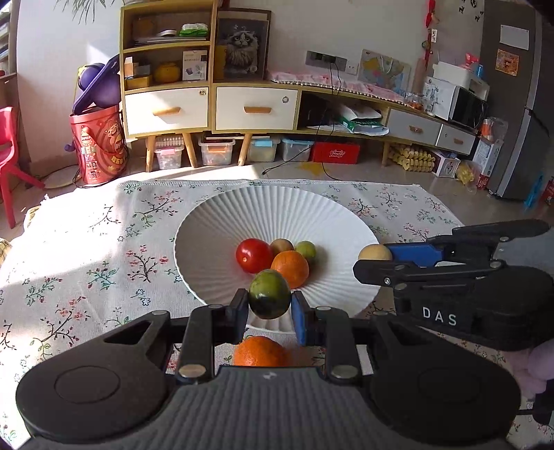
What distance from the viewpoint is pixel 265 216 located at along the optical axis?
31.5 centimetres

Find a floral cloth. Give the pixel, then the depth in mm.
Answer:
[87,242], 266 mm

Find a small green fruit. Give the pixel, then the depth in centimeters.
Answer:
(305,249), 26.2 centimeters

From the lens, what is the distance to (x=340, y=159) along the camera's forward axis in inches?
53.01

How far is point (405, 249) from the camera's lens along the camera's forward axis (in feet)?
0.576

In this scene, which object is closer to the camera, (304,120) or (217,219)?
(217,219)

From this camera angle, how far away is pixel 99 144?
909 mm

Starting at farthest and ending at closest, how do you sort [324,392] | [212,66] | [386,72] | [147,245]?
[386,72]
[212,66]
[147,245]
[324,392]

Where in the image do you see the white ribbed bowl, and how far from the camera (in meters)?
(222,222), 0.289 meters

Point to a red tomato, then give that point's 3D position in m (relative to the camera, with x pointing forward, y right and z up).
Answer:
(253, 255), at (0.247, -0.015, -0.018)

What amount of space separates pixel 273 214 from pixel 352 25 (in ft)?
4.759

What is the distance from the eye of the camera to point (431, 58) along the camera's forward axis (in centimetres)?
118.6

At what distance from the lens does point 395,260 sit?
184mm

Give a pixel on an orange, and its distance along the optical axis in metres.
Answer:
[260, 351], 0.167 metres

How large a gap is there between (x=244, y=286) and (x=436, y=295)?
0.566 ft

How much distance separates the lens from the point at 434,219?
1.360 feet

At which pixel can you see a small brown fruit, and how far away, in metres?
(281, 245), 0.269 metres

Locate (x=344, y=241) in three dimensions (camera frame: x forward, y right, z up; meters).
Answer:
(0.285, 0.085, -0.005)

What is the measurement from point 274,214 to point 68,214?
304mm

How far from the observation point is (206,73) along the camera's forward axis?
3.122ft

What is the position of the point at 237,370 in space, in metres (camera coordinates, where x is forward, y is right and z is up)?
(0.061, -0.008, -0.035)

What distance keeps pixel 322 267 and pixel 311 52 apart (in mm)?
1343

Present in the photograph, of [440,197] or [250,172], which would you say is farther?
[440,197]
